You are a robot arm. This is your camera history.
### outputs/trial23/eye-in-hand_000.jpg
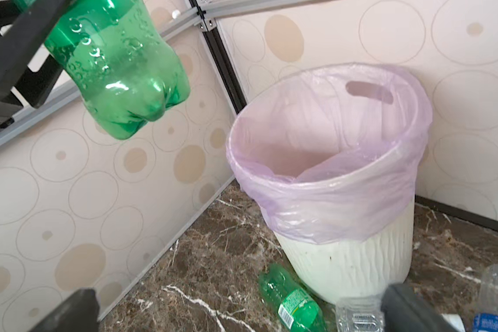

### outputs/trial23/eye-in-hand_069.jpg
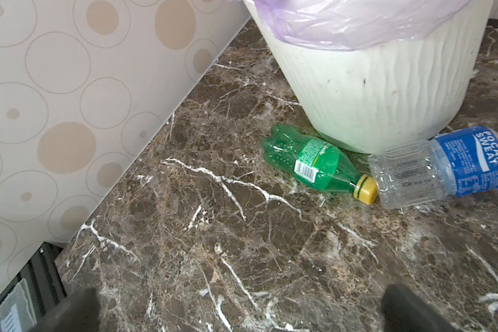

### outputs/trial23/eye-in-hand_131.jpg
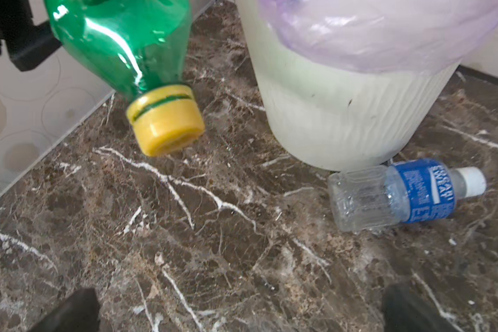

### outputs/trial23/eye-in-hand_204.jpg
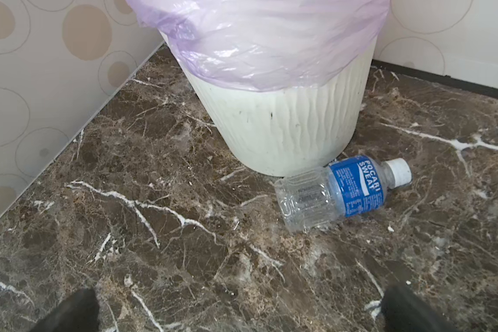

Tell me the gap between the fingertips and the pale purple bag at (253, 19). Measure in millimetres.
About 161mm from the pale purple bag at (253, 19).

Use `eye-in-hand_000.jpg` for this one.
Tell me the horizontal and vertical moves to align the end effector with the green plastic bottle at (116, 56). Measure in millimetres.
Slide 67mm to the left and 50mm up.

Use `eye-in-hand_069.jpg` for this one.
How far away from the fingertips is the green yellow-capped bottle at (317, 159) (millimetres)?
About 292mm.

